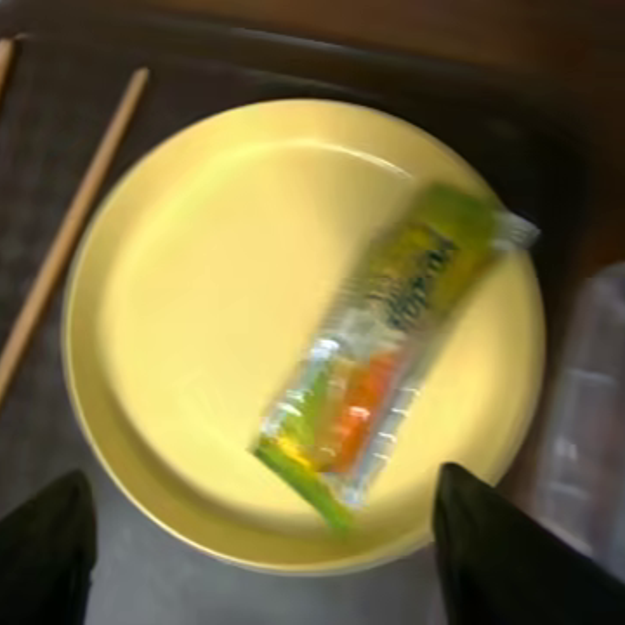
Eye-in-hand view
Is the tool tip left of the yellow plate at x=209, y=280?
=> no
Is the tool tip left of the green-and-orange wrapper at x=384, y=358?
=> yes
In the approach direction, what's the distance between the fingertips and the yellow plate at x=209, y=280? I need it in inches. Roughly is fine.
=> approx. 6 in
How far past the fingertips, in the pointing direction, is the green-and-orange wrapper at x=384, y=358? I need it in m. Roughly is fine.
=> approx. 0.12 m
